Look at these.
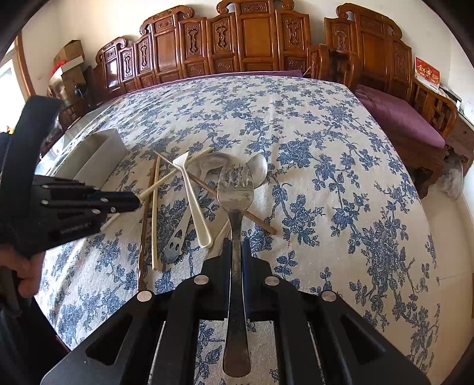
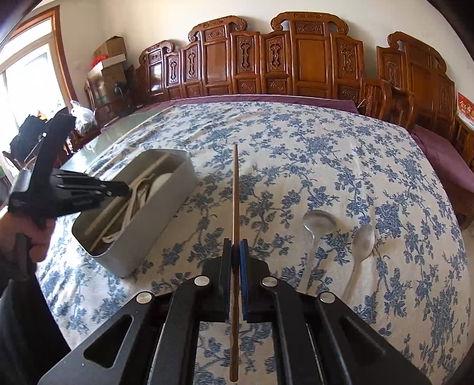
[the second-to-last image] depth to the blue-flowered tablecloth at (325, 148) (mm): 242
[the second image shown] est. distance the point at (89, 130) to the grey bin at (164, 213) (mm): 1906
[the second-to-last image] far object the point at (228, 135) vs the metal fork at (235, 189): point at (228, 135)
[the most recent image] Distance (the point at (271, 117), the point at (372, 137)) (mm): 284
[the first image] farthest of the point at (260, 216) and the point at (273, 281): point at (260, 216)
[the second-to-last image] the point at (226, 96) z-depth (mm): 408
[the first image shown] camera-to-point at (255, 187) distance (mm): 209
